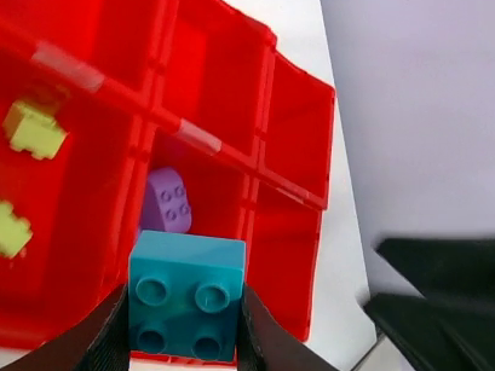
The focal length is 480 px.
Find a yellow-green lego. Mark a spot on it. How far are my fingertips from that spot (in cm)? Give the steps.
Where the fingertips would meet: at (185, 292), depth ≈ 14.9 cm
Yellow-green lego: at (34, 131), depth ≈ 31.7 cm
Forward = object depth - fingertip depth = 31.7 - 14.9 = 16.8 cm
Right of the fingertips ≈ -10.8 cm
Down from the fingertips ≈ -8.8 cm
Straight-line distance = sqrt(forward^2 + right^2 + down^2) = sqrt(16.8^2 + (-10.8)^2 + (-8.8)^2) = 21.8 cm
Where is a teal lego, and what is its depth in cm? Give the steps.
Pixel: (185, 287)
Opposite edges: (177, 356), (190, 235)
Apparent span = sqrt((190 - 177)^2 + (356 - 235)^2) = 122 px
Real span ≈ 3.5 cm
Depth = focal length * real span / apparent span = 480 * 3.5 / 122 = 13.8 cm
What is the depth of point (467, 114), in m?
0.602
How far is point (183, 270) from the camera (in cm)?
12.7
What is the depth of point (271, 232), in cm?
51.7
